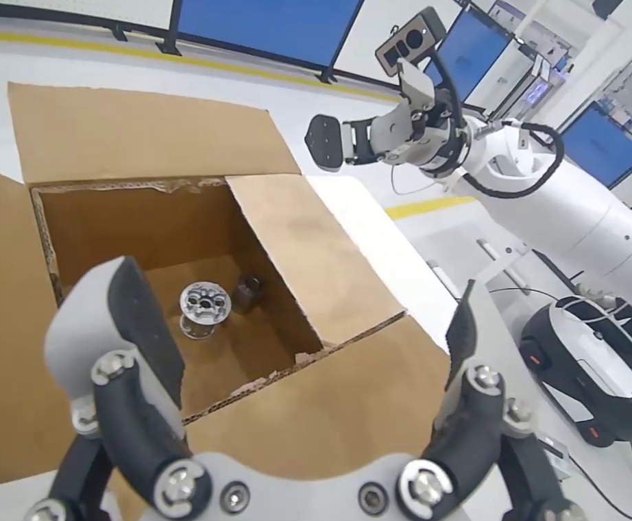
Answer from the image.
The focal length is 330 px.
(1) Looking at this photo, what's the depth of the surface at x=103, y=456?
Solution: 7.3 centimeters
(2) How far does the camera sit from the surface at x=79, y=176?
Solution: 28.3 centimeters
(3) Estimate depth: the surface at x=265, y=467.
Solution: 19.8 centimeters
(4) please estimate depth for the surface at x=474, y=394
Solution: 8.1 centimeters
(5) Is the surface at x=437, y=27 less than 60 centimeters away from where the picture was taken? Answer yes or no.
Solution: yes
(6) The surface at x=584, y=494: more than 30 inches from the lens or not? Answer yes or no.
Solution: yes
